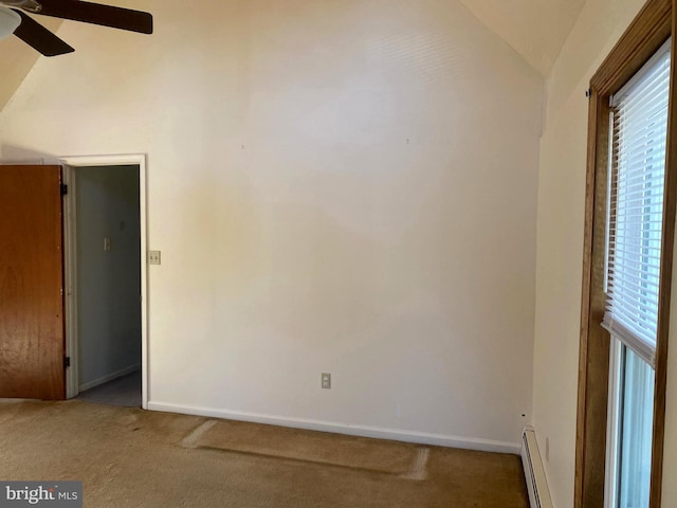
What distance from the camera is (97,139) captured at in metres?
3.40

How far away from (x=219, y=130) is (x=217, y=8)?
2.84 ft

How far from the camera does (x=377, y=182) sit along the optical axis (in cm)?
287

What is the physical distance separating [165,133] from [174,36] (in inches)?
28.1

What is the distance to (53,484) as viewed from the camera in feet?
7.78

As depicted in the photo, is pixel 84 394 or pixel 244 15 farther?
pixel 84 394

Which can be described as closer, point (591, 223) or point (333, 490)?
point (591, 223)

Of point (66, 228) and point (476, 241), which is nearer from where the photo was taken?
point (476, 241)

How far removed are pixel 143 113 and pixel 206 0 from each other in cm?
95

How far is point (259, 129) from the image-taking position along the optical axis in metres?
3.08

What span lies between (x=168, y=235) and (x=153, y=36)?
150 cm

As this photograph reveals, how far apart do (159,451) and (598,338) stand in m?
2.58

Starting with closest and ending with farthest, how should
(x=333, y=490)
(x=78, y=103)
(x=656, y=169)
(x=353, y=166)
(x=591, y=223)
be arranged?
(x=656, y=169), (x=591, y=223), (x=333, y=490), (x=353, y=166), (x=78, y=103)

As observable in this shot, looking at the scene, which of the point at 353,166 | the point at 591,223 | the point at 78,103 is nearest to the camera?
the point at 591,223

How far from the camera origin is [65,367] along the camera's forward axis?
11.7ft

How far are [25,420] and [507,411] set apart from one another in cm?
339

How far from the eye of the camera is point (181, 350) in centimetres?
334

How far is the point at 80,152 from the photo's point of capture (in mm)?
3443

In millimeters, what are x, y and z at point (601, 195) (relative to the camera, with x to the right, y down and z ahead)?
(891, -199, 1468)

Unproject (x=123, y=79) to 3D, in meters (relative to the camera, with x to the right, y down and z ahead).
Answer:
(-1.66, -1.34, 3.33)

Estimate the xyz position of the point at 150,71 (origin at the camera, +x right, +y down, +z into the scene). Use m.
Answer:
(-1.42, -1.38, 3.27)

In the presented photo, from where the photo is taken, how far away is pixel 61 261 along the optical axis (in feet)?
11.5

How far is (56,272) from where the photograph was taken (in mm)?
3510
